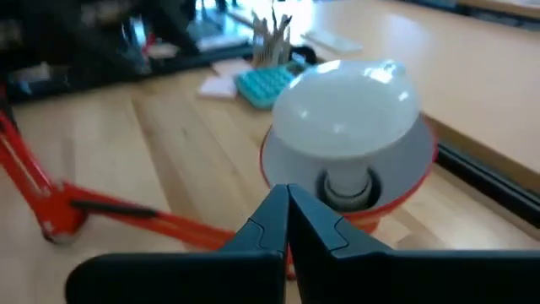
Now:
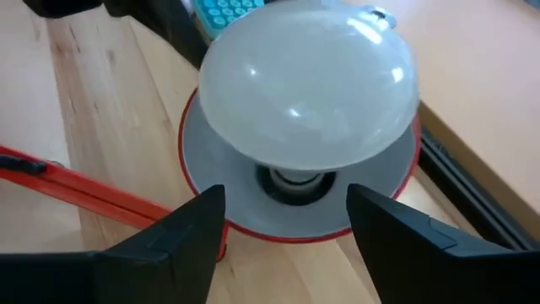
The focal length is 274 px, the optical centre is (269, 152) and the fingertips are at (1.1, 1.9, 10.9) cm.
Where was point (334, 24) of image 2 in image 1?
[356, 76]
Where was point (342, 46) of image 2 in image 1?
[362, 87]
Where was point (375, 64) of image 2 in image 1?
[386, 93]
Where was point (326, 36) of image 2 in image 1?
[352, 83]
